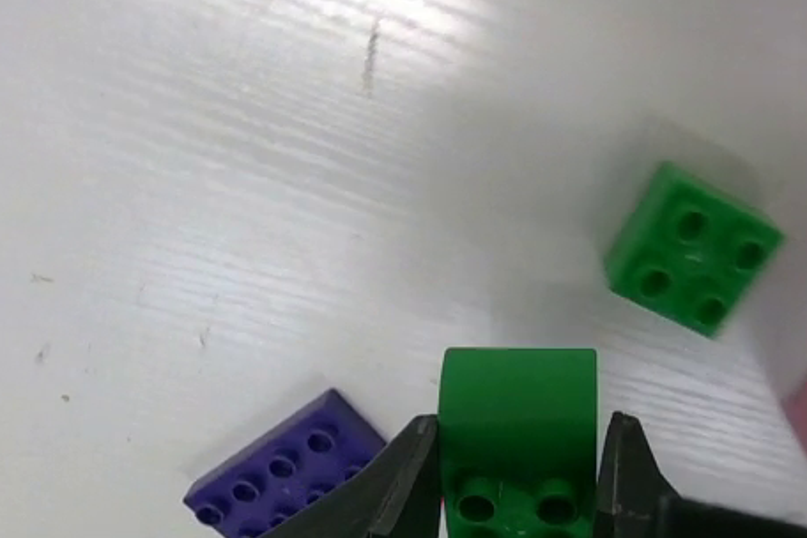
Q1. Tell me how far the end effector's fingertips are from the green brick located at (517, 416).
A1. around 19 mm

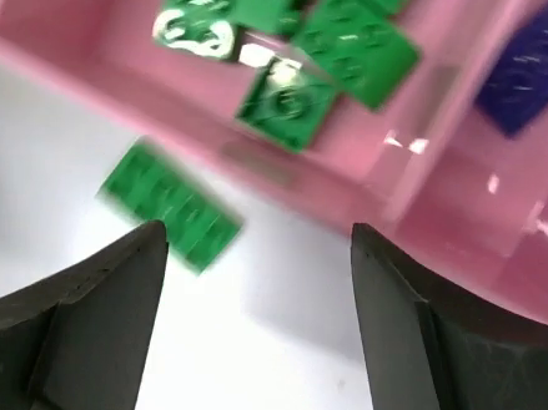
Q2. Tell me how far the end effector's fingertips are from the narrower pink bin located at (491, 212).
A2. around 121 mm

